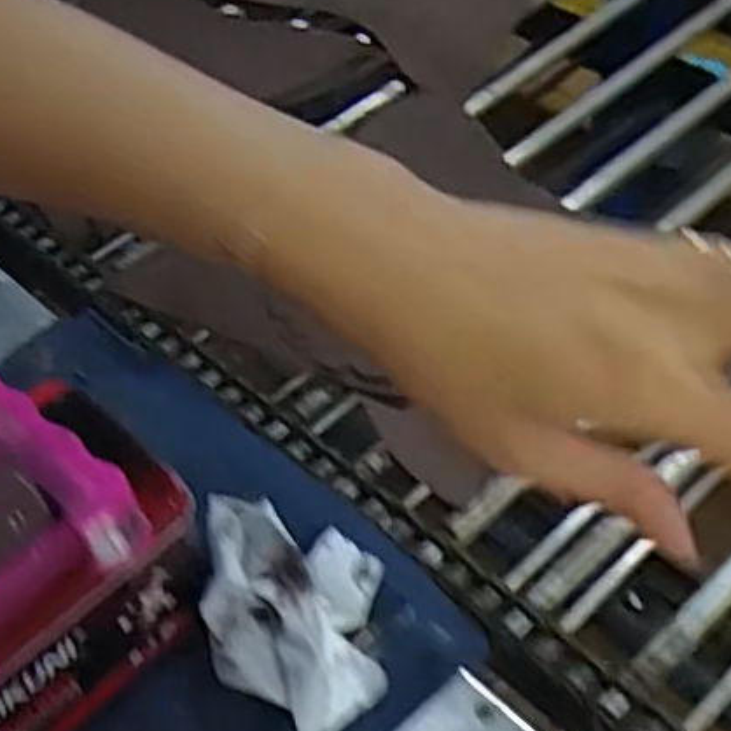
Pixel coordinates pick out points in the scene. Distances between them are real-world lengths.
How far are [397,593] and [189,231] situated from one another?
0.249m

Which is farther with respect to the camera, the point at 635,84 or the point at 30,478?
the point at 635,84

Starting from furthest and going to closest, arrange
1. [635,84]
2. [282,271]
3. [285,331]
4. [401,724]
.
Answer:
[635,84] > [285,331] > [401,724] > [282,271]

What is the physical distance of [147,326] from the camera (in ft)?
2.092

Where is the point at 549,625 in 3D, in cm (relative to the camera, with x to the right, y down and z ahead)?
(8.9, 12.6, 51.1)

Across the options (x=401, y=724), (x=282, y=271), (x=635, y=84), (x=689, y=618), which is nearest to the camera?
(x=282, y=271)

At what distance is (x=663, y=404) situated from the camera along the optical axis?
0.909ft

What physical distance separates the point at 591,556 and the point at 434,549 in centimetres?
7.7

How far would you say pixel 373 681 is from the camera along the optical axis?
1.533 feet

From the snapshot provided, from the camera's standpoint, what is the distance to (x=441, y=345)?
0.287 meters

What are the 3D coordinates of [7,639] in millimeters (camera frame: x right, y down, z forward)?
(-135, 103, 383)

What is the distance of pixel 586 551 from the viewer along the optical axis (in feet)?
1.728

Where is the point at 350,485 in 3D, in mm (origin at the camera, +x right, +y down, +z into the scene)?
(-8, 65, 565)

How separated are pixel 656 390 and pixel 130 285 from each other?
0.452m

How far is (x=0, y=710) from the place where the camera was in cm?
40.0

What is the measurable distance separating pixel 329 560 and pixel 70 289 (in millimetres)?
280

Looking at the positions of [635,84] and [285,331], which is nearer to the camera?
[285,331]

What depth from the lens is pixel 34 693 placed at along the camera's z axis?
1.340ft

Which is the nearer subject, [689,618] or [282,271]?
[282,271]

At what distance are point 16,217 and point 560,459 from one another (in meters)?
0.519

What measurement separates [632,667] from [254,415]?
23.8 centimetres

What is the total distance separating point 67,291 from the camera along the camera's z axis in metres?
0.665

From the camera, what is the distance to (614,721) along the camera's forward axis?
18.78 inches
